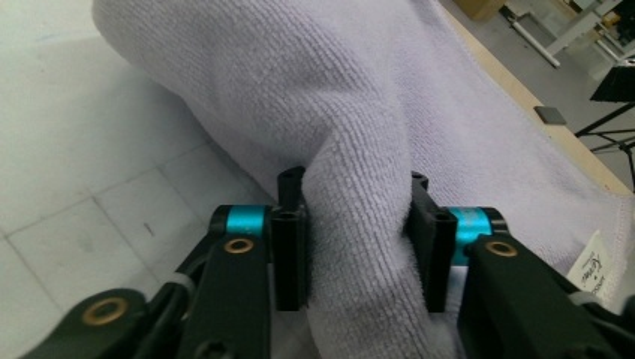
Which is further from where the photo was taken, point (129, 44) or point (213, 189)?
point (213, 189)

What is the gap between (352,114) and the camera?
0.247 ft

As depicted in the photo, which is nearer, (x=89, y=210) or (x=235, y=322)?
(x=235, y=322)

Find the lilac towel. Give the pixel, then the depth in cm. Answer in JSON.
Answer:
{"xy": [337, 112], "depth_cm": 7.5}

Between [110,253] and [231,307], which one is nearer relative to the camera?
[231,307]

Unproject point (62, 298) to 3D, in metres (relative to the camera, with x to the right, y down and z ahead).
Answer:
(-0.061, 0.029, 0.077)

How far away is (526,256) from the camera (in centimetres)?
6.5

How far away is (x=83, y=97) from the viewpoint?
104 millimetres

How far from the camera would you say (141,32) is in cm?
7.9

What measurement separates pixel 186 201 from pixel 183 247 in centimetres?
1.5

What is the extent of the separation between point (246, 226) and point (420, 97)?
10.9 centimetres

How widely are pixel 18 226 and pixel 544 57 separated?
3270 millimetres

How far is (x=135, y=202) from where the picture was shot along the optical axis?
9.5 cm

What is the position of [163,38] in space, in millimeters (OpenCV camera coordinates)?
(-37, -34, 78)

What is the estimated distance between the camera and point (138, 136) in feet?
0.346

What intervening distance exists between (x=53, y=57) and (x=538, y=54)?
125.38 inches

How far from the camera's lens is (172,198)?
3.97 inches

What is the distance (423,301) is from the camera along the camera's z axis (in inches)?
2.84
